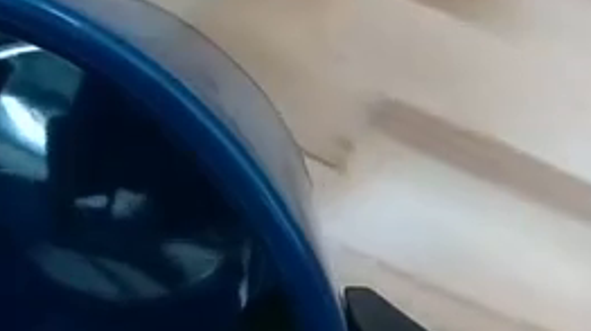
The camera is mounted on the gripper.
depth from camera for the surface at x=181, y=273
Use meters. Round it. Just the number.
0.15
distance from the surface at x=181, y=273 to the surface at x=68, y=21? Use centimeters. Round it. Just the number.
8
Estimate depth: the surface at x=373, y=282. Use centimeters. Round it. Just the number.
37
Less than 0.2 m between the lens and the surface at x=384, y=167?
no
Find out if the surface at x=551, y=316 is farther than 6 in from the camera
yes
